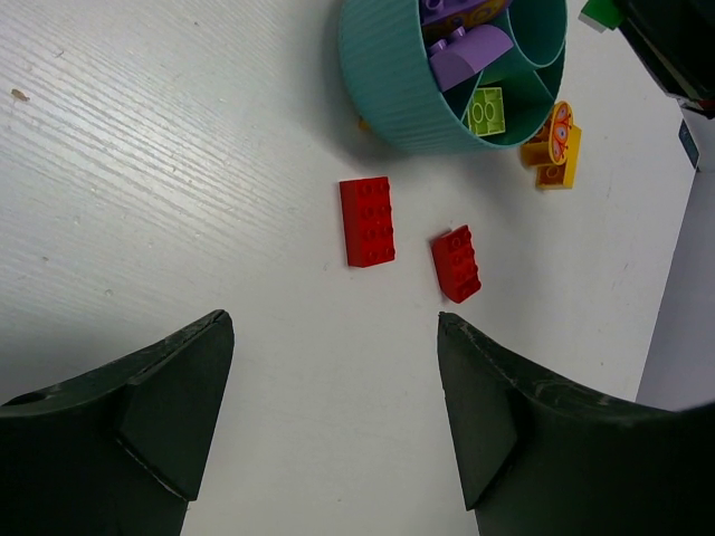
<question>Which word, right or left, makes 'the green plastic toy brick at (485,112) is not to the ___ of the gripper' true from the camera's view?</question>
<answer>Left.</answer>
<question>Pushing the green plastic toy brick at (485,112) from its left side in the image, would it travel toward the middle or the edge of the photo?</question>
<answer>The edge.</answer>
